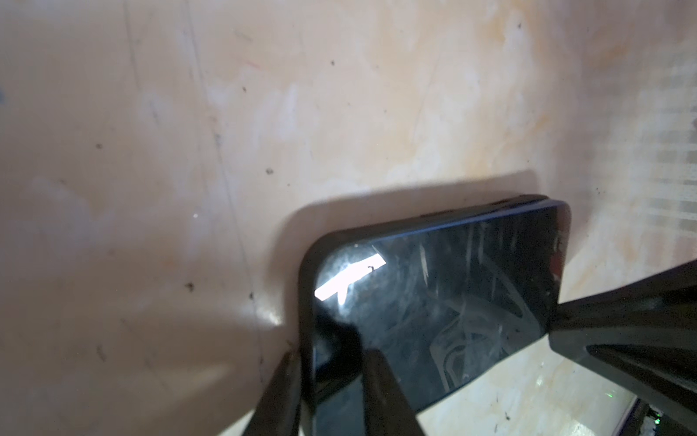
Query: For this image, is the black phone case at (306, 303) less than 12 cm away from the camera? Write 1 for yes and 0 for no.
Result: 1
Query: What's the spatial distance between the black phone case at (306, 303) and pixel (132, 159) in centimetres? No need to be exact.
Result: Looks like 6 cm.
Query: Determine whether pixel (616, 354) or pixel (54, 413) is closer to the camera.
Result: Pixel (54, 413), it seems.
